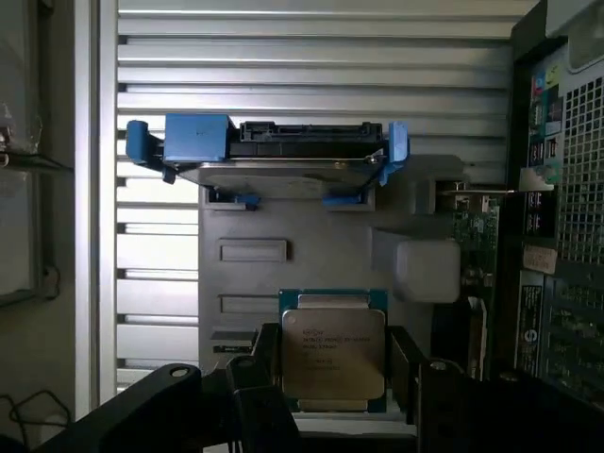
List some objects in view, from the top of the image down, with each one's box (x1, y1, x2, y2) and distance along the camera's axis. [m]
- gray plastic panel: [199, 172, 450, 369], 0.306 m
- green circuit board: [451, 198, 499, 373], 0.244 m
- gray plastic panel: [218, 239, 287, 262], 0.302 m
- gray plastic panel: [116, 279, 198, 316], 0.321 m
- gray plastic panel: [220, 295, 278, 314], 0.302 m
- gray plastic panel: [116, 325, 198, 361], 0.323 m
- gray plastic panel: [117, 368, 152, 385], 0.324 m

